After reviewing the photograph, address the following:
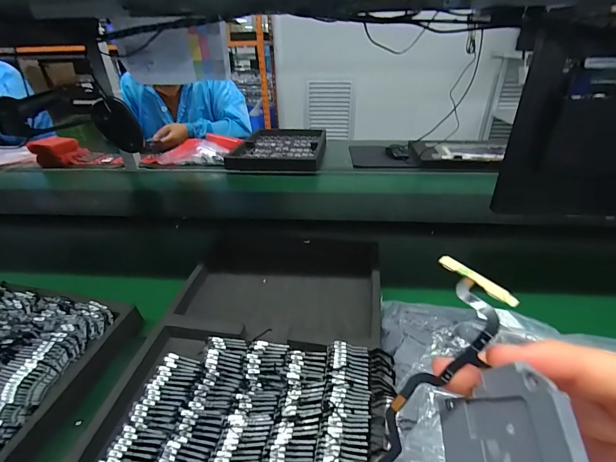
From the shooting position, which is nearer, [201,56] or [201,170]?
[201,56]

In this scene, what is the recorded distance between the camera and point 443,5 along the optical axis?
73.3 cm

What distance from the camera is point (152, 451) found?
12.05 inches

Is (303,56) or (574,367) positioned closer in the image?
(574,367)

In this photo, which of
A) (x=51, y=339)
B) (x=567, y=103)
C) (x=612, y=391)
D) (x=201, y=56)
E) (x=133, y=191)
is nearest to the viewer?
(x=612, y=391)

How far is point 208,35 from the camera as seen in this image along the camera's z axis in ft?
2.738

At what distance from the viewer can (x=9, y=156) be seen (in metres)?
1.093

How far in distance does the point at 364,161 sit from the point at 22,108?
3.051ft

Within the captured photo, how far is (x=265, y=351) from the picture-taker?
0.387 meters

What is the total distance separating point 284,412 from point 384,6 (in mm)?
837

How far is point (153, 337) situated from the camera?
41.5cm

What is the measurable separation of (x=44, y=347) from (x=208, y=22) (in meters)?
0.755

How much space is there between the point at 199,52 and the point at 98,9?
0.773ft

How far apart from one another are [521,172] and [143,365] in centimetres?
68.4

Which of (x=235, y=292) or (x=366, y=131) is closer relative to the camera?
(x=235, y=292)

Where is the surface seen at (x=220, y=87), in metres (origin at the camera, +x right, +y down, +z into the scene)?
(-0.371, -0.604, 1.351)

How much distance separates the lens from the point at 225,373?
37.1cm

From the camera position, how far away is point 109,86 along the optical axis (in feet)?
3.054

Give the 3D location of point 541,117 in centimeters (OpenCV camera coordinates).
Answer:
(40.0, -19.5, 54.8)

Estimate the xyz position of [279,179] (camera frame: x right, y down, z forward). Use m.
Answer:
(-0.090, -0.162, 1.006)

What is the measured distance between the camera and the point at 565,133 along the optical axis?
54.6cm

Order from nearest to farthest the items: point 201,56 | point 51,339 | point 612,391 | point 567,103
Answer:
point 612,391 → point 51,339 → point 567,103 → point 201,56

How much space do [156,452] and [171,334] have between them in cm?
15.1
